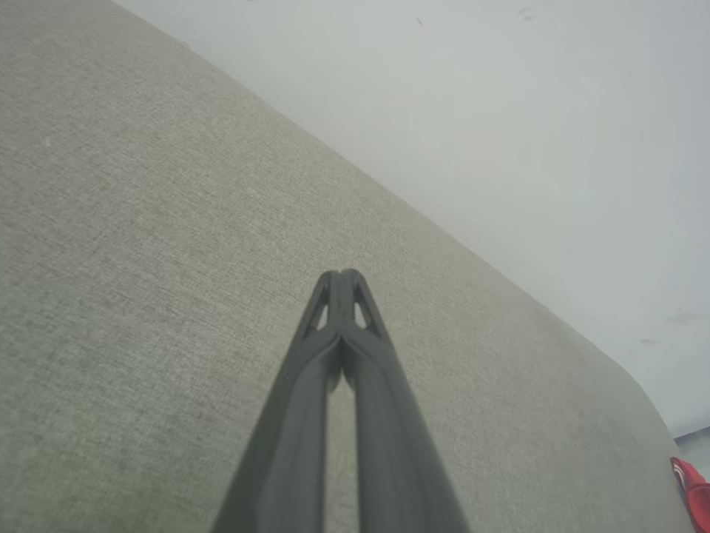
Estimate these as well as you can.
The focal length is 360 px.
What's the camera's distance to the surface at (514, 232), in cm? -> 67.7cm
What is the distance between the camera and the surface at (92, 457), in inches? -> 5.5in
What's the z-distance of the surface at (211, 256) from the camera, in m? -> 0.222m
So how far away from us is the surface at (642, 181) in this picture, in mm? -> 596mm
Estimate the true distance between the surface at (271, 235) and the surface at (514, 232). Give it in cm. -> 54.9cm
